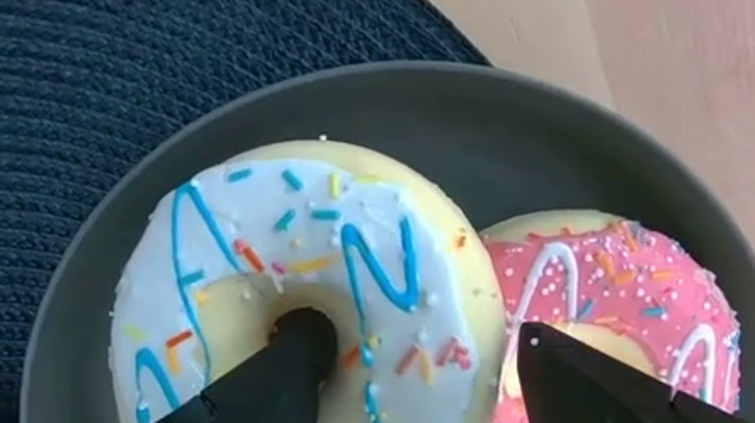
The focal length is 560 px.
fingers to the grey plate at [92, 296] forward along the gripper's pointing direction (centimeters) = 3.7
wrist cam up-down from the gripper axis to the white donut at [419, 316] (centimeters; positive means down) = -1.2
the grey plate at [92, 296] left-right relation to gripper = left
